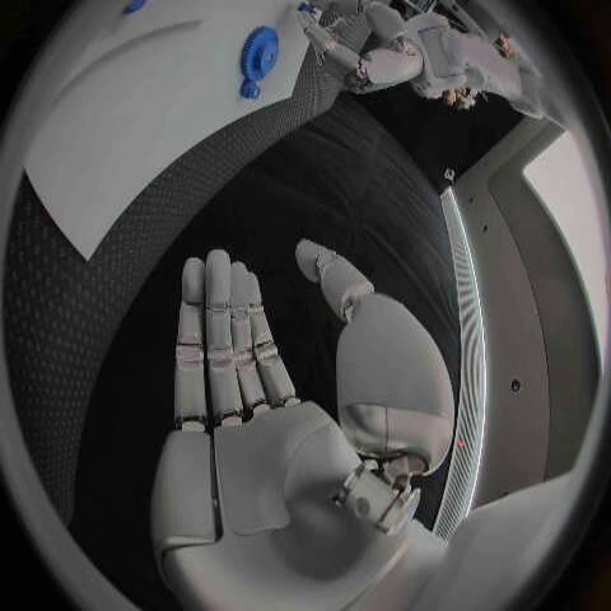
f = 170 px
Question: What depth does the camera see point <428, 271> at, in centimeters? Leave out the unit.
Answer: 124.9

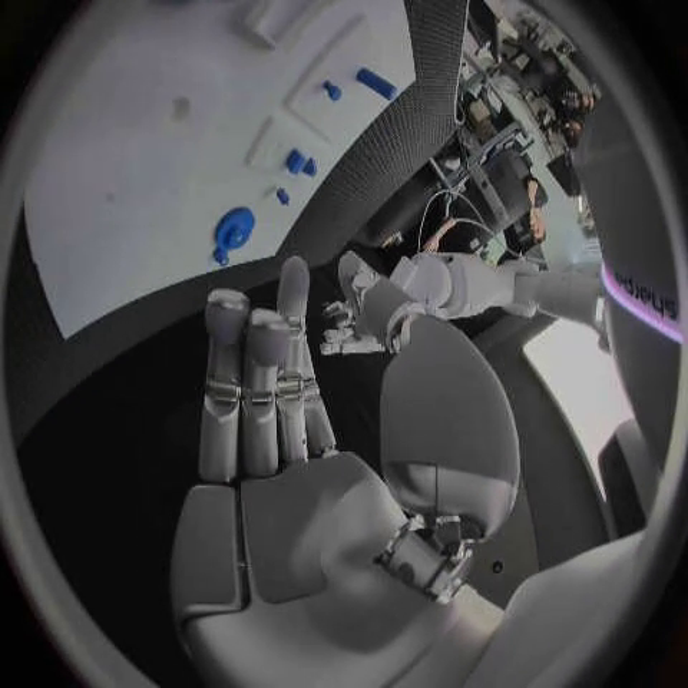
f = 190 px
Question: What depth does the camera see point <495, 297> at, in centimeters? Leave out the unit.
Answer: 33.9

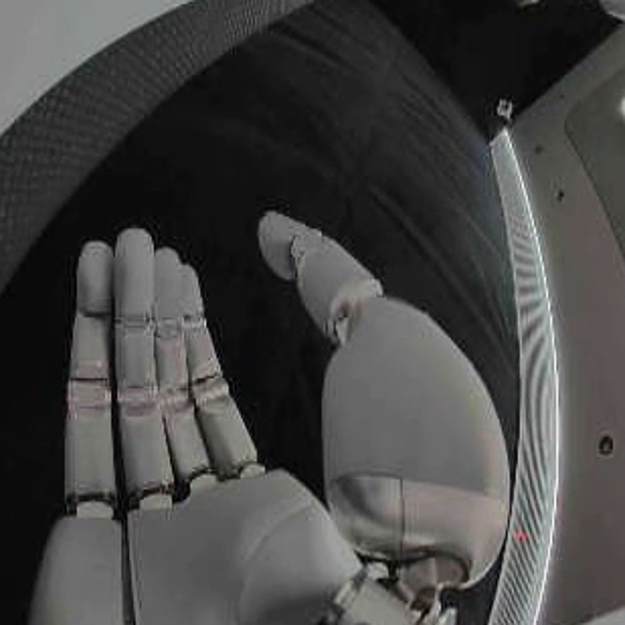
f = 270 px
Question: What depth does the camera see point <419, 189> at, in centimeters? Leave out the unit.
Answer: 129.0

